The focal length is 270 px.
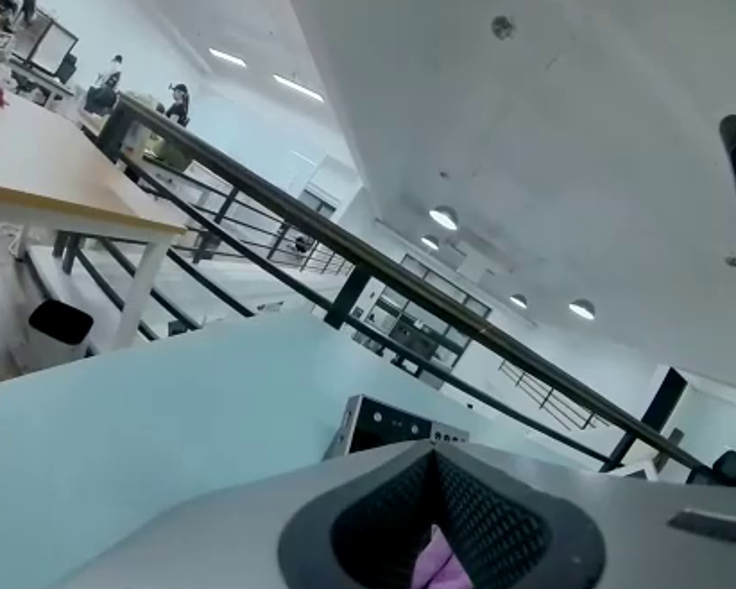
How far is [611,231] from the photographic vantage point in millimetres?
2613

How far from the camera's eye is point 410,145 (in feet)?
13.269

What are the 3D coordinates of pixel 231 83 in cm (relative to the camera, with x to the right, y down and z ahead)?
(-309.2, -435.3, 485.9)

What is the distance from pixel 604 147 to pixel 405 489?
11.089 ft

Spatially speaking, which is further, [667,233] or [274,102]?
[274,102]

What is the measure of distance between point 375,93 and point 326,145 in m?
2.831

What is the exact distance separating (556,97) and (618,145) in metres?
0.812

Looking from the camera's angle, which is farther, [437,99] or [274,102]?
[274,102]

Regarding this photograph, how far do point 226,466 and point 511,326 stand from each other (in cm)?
823.9

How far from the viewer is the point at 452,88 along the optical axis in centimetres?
266.9

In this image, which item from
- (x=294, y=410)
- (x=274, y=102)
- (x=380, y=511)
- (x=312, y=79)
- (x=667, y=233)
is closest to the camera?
(x=380, y=511)

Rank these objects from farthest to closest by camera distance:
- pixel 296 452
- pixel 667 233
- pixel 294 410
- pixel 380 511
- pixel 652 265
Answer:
pixel 652 265, pixel 667 233, pixel 294 410, pixel 296 452, pixel 380 511

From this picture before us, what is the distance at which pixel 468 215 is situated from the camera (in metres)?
4.873

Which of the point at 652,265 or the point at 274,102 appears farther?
the point at 274,102

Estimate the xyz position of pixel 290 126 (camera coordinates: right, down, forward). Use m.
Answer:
(-1.717, -3.428, 5.218)

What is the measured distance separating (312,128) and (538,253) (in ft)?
16.887

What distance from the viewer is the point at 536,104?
2.127m

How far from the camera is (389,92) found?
2758 millimetres

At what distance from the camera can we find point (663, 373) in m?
2.875

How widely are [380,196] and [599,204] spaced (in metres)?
4.147

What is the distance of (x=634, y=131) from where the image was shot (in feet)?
4.961

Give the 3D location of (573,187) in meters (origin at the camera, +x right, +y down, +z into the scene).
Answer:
(2.492, -1.401, 2.619)

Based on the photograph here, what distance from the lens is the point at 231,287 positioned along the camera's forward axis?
2758 mm
